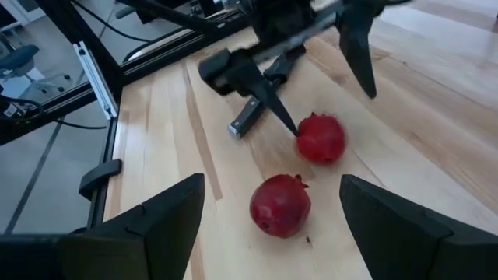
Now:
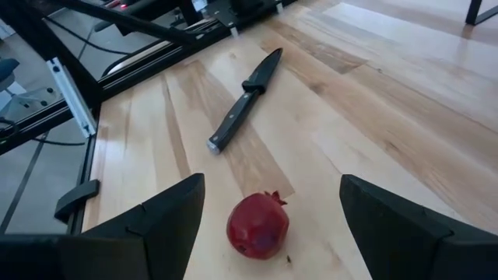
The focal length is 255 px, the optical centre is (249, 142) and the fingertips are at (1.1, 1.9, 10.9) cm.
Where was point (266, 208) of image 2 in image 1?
[288, 189]
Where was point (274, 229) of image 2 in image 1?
[296, 210]
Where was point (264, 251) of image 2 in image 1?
[285, 230]
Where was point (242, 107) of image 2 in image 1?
[263, 95]
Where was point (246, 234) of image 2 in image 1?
[269, 212]
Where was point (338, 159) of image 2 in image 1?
[359, 148]
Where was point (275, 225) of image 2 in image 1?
[297, 207]
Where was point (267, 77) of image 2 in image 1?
[288, 67]
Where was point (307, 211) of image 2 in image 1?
[328, 195]
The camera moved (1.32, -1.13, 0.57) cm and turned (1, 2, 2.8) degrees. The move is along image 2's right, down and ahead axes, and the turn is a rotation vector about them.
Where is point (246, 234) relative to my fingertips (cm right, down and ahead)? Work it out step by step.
In image 1: (269, 212)
Lens distortion: small
With the camera's turn undone = (269, 212) rotated by (-1, -2, -2.8) degrees = (264, 216)
Disparity in x = 264 - 246 = 18 px
Pixels from centre = 264 - 249 = 15 px
Depth = (focal length * move right - pixels from centre * move ahead) / disparity = (255 * 1.32 - 15 * 0.57) / 18 = (336.6 - 8.55) / 18 = 328.05 / 18 = 18.2 cm
Right of the camera = (x - centre x) * depth / focal length = (246 - 249) * 18.2 / 255 = -0.2 cm
Down from the camera = (y - centre y) * depth / focal length = (234 - 142) * 18.2 / 255 = 6.6 cm
From the fingertips = (right, down, depth) - fingertips = (-0.2, 6.6, 18.2) - (1.1, 1.9, 10.9) = (-1.3, 4.7, 7.3) cm
Would closing now pinch that exact spot? no
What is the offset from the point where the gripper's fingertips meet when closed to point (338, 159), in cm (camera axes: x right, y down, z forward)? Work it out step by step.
In image 1: (359, 148)
Lens distortion: small
With the camera's turn undone = (359, 148) rotated by (-1, -2, -2.8) degrees = (349, 147)
Disparity in y = 147 - 159 = -12 px
Pixels from centre = 147 - 142 = 5 px
Depth = (focal length * move down - pixels from centre * move ahead) / disparity = (255 * (-1.13) - 5 * 0.57) / (-12) = (-288.15 - 2.85) / (-12) = -291 / (-12) = 24.2 cm
Right of the camera = (x - centre x) * depth / focal length = (338 - 249) * 24.2 / 255 = 8.4 cm
Down from the camera = (y - centre y) * depth / focal length = (159 - 142) * 24.2 / 255 = 1.6 cm
From the fingertips = (right, down, depth) - fingertips = (8.4, 1.6, 24.2) - (1.1, 1.9, 10.9) = (7.3, -0.3, 13.3) cm
Would closing now pinch that exact spot? no
